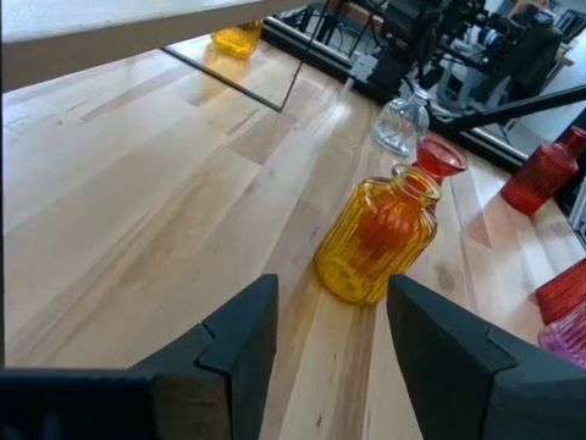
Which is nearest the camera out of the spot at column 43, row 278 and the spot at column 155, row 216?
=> the spot at column 43, row 278
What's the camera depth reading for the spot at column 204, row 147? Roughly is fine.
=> approx. 36 centimetres
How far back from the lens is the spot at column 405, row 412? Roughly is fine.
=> approx. 23 centimetres
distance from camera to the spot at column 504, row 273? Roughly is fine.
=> approx. 41 centimetres
